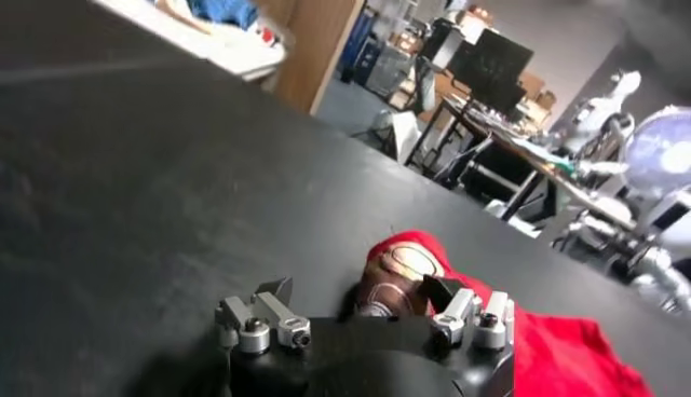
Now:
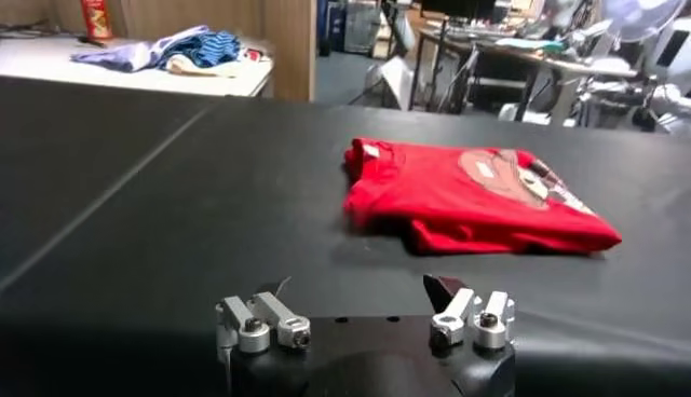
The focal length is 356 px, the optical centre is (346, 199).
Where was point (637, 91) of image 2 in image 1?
[632, 244]
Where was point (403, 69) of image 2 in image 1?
[413, 126]
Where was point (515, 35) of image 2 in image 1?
[528, 140]
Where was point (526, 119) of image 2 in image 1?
[511, 222]
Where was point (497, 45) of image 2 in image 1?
[512, 142]
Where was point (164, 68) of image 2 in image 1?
[153, 1]
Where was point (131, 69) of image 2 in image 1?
out of view
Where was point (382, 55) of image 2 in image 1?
[398, 105]
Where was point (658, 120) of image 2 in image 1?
[635, 279]
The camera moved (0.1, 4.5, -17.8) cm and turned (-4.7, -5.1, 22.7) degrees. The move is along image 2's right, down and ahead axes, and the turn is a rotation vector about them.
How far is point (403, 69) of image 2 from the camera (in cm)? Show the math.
Same point in image 1: (413, 126)
Lens distortion: small
Without the rotation = (413, 126) rotated by (4.7, 5.1, -22.7) degrees = (407, 67)
Parallax in x = 407 - 403 = 4 px, too small to triangulate
Depth ≈ 336.6 cm
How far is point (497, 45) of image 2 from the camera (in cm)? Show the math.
Same point in image 1: (512, 142)
Lens distortion: small
Without the rotation = (512, 142) rotated by (4.7, 5.1, -22.7) degrees = (512, 38)
Parallax in x = 512 - 497 = 15 px
Pixels from centre = 512 - 346 = 166 px
Depth = (focal length * move right - pixels from centre * move ahead) / parallax = (356 * 0.1 - 166 * (-17.8)) / 15 = (35.6 - (-2954.8)) / 15 = 2990.4 / 15 = 199.4 cm
